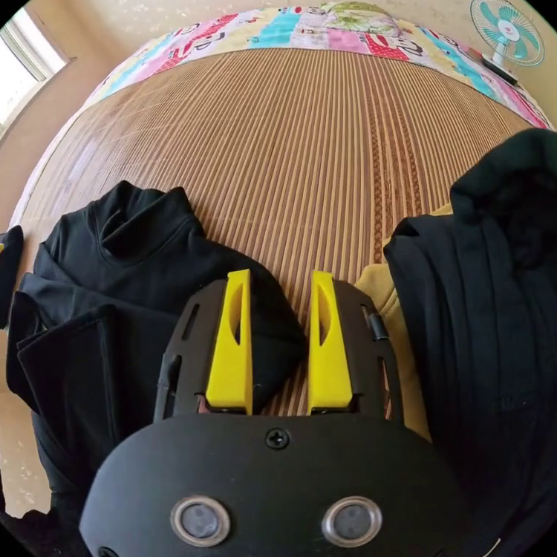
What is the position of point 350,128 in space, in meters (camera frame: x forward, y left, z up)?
(0.222, -0.094, 0.197)

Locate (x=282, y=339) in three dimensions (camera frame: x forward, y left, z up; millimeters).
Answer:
(160, -3, -48)

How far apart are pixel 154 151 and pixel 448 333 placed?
0.403m

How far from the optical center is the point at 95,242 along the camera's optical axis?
0.210 meters

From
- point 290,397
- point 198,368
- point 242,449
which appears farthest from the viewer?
point 290,397

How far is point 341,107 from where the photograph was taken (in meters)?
0.233

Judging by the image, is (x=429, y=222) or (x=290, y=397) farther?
(x=290, y=397)

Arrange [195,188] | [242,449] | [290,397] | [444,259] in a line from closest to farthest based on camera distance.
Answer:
[242,449], [444,259], [290,397], [195,188]

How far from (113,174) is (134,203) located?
13.6cm

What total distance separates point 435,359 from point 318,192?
0.182 meters

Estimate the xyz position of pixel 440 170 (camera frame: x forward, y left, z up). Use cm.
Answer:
(19.5, -20.5, 13.7)

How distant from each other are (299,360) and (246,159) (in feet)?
0.747

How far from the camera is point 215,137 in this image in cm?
24.5

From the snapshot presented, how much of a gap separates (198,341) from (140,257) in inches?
6.71

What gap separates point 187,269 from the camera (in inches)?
7.20

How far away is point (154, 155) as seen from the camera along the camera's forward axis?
0.251 metres

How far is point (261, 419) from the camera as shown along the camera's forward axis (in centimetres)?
4.8

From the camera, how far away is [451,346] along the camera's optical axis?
88 mm

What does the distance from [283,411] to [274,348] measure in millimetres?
58

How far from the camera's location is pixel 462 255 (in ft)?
0.281

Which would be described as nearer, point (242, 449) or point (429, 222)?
point (242, 449)

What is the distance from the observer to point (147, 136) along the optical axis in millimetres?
271
